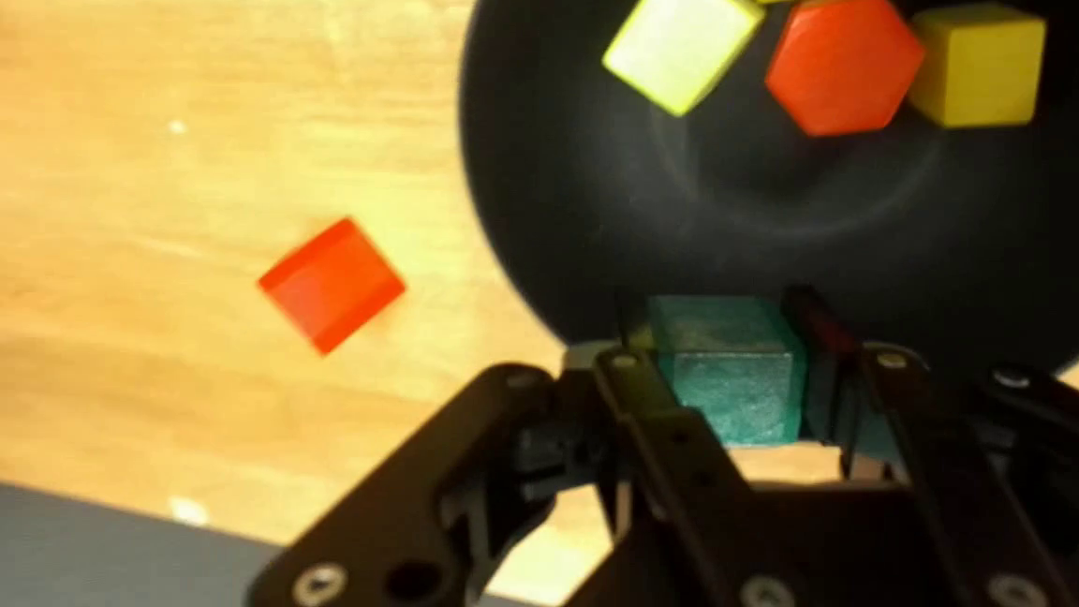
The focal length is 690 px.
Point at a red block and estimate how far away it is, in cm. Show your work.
Location: (850, 51)
Edge pixels: (783, 36), (907, 91)
Apparent span = √((907 - 783)² + (91 - 36)²) = 136 px
Real span ≈ 3.6 cm
Distance from the camera = focal length × real span / apparent span = 690 × 3.6 / 136 = 18.3 cm
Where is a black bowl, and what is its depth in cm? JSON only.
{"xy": [984, 240], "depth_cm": 19.9}
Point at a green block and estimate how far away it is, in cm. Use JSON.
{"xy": [731, 350], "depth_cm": 14.5}
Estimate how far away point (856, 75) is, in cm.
18.2
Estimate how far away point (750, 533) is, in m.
0.076
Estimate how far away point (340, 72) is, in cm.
25.4
